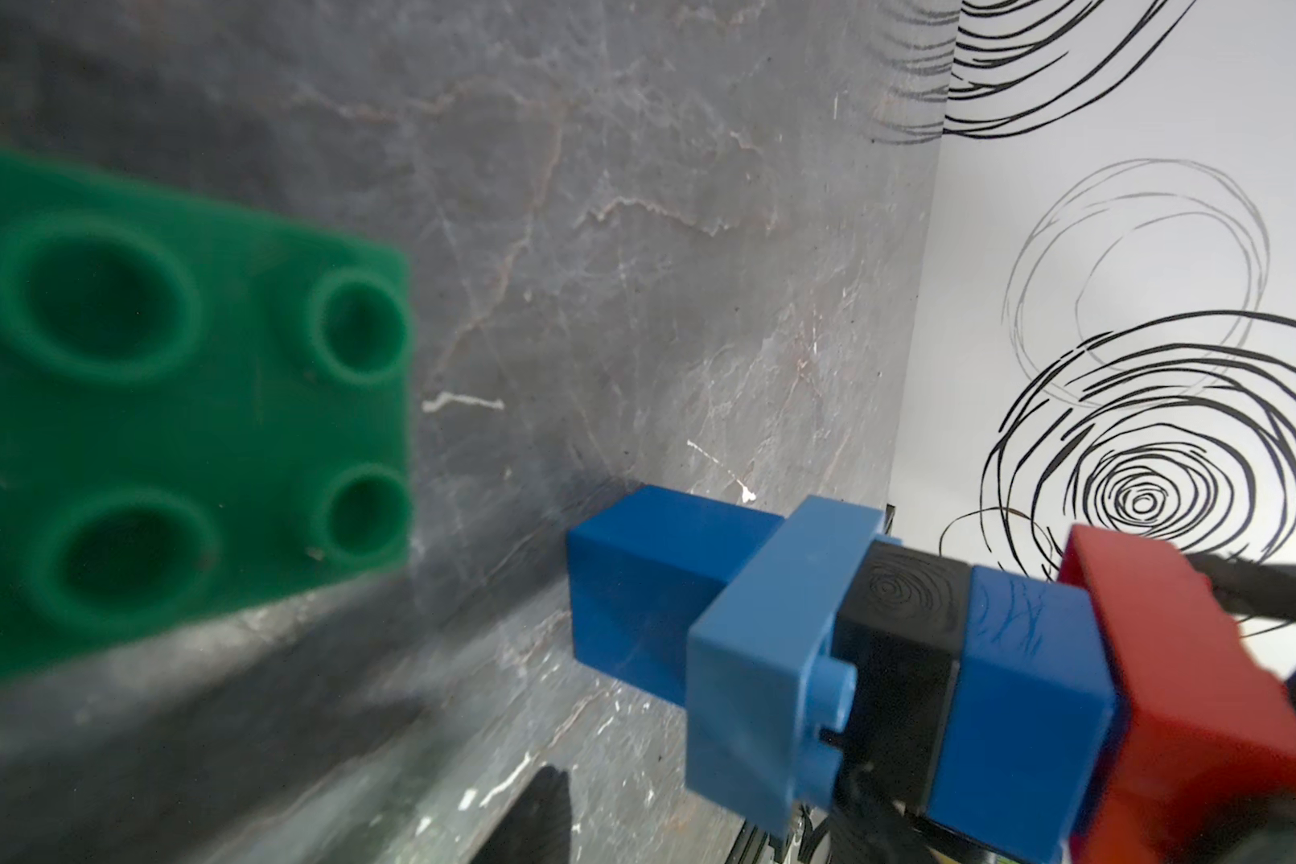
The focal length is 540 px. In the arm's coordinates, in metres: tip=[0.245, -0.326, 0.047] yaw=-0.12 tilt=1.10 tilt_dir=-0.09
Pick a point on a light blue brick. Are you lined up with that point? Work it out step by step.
Light blue brick: pixel (766, 664)
Going straight down, the gripper lands at: (695, 787)
Gap right in the image ≈ 0.001 m
Gap up in the image ≈ 0.029 m
Image right, in the arm's axes = (cos(yaw), sin(yaw)) = (cos(-0.12), sin(-0.12)) = (0.993, -0.120)
Image up, in the arm's axes = (-sin(yaw), cos(yaw)) = (0.120, 0.993)
Move = gap right × image right + gap up × image up = 0.001 × (0.993, -0.120) + 0.029 × (0.120, 0.993) = (0.004, 0.029) m
Goal = tip + move = (0.245, -0.326) + (0.004, 0.029) = (0.249, -0.297) m
Length of the move = √(0.004² + 0.029²) = 0.029 m
Lined up (within 0.02 m)? 0.029 ≥ 0.02, so no
